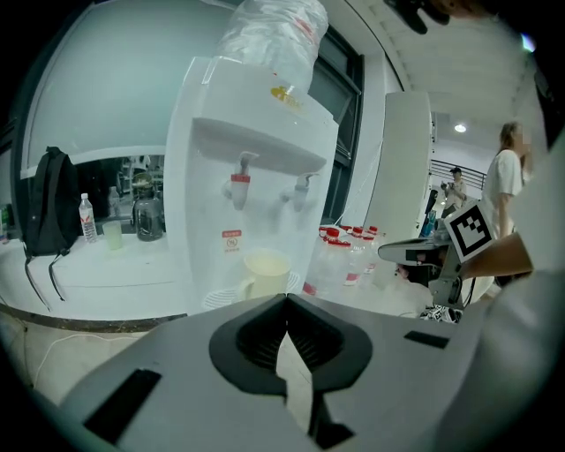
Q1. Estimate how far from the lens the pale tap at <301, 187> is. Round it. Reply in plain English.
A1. It's roughly 22 centimeters from the lens.

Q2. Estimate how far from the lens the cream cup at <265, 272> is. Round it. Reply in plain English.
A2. It's roughly 19 centimeters from the lens.

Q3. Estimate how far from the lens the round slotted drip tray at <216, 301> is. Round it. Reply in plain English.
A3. It's roughly 21 centimeters from the lens.

